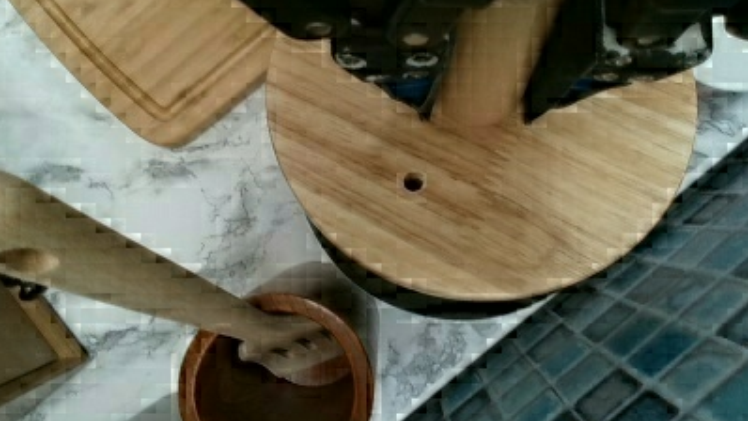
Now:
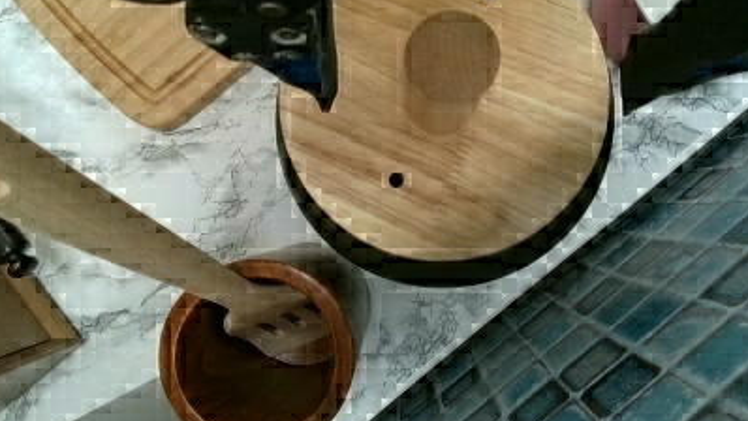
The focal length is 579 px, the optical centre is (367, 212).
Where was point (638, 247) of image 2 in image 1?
[646, 272]
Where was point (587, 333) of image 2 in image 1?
[600, 362]
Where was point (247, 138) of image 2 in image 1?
[256, 155]
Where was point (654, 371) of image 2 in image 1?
[673, 411]
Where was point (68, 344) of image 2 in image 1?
[76, 363]
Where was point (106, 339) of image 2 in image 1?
[113, 357]
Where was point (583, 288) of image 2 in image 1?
[592, 312]
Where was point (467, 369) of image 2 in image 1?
[475, 390]
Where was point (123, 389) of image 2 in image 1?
[135, 406]
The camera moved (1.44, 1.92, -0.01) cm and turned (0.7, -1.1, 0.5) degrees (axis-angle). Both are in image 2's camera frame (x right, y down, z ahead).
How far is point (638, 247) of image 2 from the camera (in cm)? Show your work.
In image 1: (646, 272)
Lens distortion: small
Corrected for the turn = (646, 272) rotated by (-0.7, 1.1, -0.5) degrees = (661, 277)
Disparity in y = 277 − 247 = 30 px
Pixels from centre = 277 − 212 = 65 px
Depth = (focal length × move down − pixels from centre × move ahead) ÷ disparity = (579 × 1.92 − 65 × (-0.01)) ÷ 30 = (1111.68 − (-0.65)) ÷ 30 = 1112.33 ÷ 30 = 37.1 cm
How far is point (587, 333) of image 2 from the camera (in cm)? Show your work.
In image 1: (600, 362)
Lens distortion: small
Corrected for the turn = (600, 362) rotated by (-0.7, 1.1, -0.5) degrees = (615, 369)
Disparity in y = 369 − 333 = 36 px
Pixels from centre = 369 − 212 = 157 px
Depth = (focal length × move down − pixels from centre × move ahead) ÷ disparity = (579 × 1.92 − 157 × (-0.01)) ÷ 36 = (1111.68 − (-1.57)) ÷ 36 = 1113.25 ÷ 36 = 30.9 cm
